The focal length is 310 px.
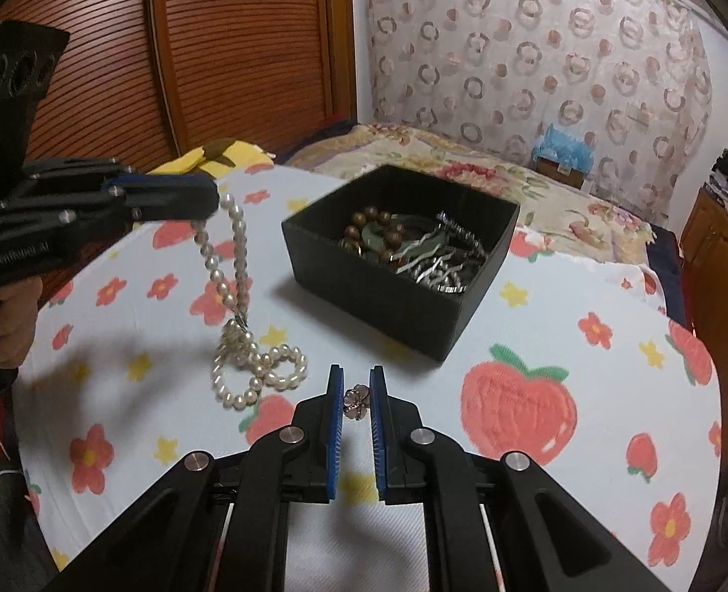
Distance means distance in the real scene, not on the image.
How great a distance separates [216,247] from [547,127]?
199.1 cm

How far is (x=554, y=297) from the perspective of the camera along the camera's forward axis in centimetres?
21.6

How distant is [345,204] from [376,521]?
0.219m

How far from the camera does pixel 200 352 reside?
0.631 feet

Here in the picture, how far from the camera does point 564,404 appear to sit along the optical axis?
153 mm

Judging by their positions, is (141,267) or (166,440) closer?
(166,440)

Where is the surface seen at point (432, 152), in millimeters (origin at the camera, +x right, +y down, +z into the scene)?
(291, -606, 1174)

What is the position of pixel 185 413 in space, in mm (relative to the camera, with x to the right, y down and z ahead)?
(-112, 74, 159)

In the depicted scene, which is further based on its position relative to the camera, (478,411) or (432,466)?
(478,411)

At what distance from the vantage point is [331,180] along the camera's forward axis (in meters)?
0.371

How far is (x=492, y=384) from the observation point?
0.170 meters

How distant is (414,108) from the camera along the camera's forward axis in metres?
1.864

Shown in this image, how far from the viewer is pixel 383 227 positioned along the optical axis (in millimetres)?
262

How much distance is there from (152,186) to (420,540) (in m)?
0.201

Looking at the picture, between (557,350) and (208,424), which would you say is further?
(557,350)

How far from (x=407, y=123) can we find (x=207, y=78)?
5.377 ft

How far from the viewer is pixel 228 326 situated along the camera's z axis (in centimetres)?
19.6

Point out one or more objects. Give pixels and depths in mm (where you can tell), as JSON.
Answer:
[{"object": "pearl necklace", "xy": [238, 283]}, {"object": "black box", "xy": [398, 258], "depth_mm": 215}, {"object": "bench", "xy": [557, 323], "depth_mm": 197}]
